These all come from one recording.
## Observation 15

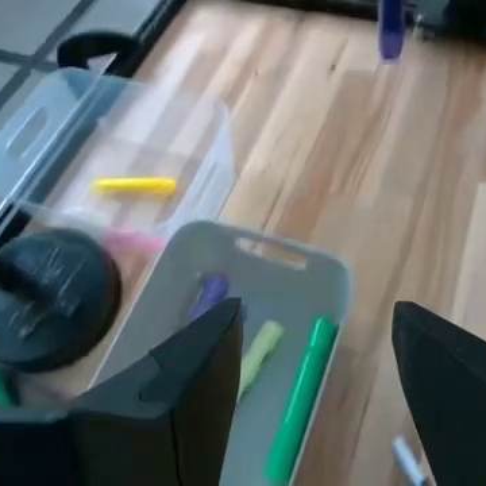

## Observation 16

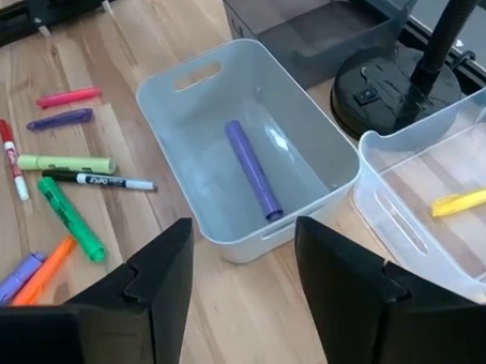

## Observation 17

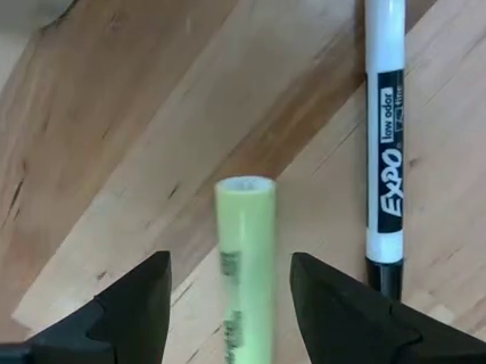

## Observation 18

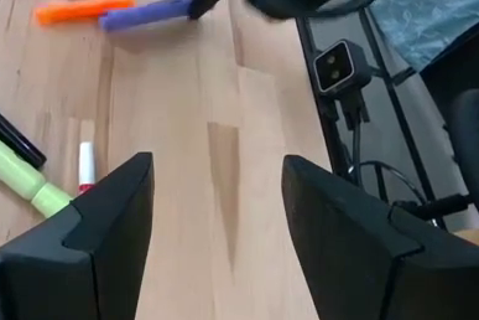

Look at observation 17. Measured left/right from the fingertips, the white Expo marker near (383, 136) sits 4.3 cm to the right.
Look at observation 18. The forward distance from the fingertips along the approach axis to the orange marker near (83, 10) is 23.7 cm.
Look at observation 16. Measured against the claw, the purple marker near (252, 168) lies right.
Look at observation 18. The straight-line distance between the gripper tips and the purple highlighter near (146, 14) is 25.2 cm.
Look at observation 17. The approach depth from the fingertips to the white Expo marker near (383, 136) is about 1.2 cm.
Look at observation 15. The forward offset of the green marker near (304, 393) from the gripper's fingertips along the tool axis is 16.6 cm.
